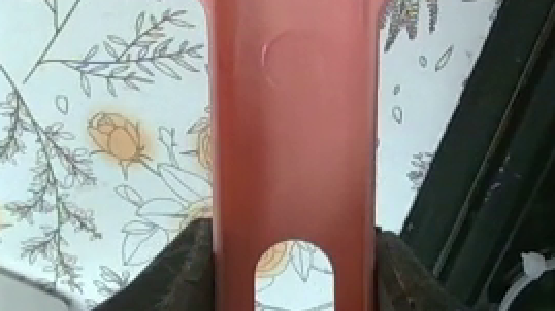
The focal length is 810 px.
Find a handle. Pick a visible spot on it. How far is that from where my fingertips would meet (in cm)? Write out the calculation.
Where the fingertips would meet: pixel (296, 243), depth ≈ 14.9 cm
Handle: pixel (289, 19), depth ≈ 12.2 cm
Forward = object depth − fingertip depth = 12.2 − 14.9 = -2.7 cm
Right of the fingertips ≈ -0.1 cm
Down from the fingertips ≈ -3.7 cm
Distance = √(forward² + right² + down²) = √((-2.7)² + (-0.1)² + (-3.7)²) = 4.6 cm
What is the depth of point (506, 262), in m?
0.276
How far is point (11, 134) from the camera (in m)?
0.270
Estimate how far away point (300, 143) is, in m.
0.126
